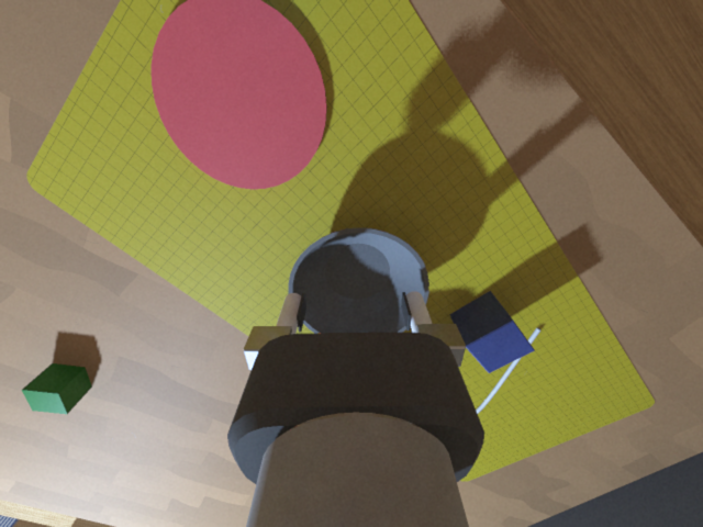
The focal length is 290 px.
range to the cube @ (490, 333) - 0.216 m.
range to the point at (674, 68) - 0.797 m.
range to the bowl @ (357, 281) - 0.234 m.
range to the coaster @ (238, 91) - 0.169 m.
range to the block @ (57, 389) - 0.261 m.
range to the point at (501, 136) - 0.187 m.
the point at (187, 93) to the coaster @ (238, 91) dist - 0.031 m.
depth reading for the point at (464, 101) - 0.176 m.
